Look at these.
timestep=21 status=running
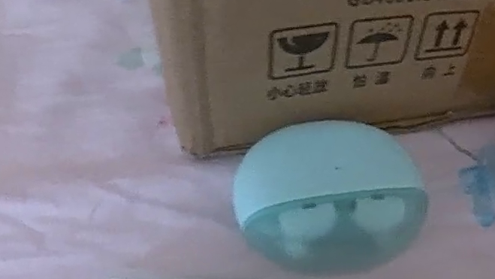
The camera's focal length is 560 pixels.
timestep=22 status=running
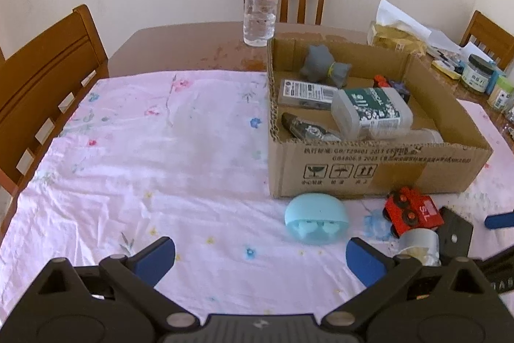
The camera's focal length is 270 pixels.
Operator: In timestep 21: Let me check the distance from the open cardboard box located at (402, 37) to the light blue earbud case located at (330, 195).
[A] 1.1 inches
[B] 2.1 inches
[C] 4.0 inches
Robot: B
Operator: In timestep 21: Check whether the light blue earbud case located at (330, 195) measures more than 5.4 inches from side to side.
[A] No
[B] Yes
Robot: A
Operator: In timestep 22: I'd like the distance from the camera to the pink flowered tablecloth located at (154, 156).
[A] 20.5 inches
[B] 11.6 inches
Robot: B
